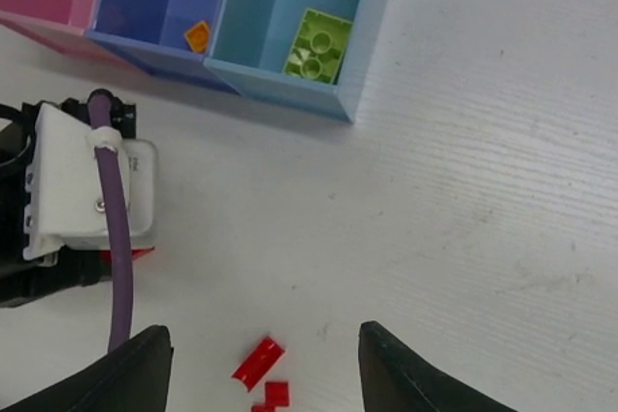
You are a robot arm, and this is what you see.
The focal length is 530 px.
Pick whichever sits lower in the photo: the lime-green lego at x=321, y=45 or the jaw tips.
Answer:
The jaw tips are lower in the photo.
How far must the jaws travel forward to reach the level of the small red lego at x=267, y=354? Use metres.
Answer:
0.100m forward.
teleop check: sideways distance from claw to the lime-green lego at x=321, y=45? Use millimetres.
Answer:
I'd say 29mm to the right.
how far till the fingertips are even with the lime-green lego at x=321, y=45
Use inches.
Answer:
It's 8.9in.
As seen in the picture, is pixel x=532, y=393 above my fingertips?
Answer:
No.
